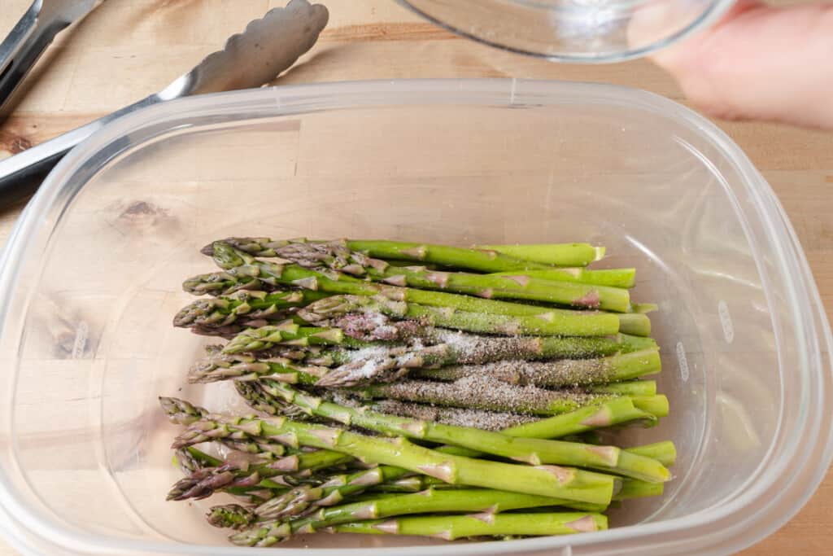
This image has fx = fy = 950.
What's the distance from my viewpoint to the bundle of asparagus? 36.5 centimetres or so.
What's the range from the camera to the spot at (658, 259)? Around 41.2 centimetres.
Let me know whether the spot at (630, 383) is farther from the camera than 30 centimetres. yes
Camera distance of the spot at (174, 343)? Depth: 40.3 centimetres.
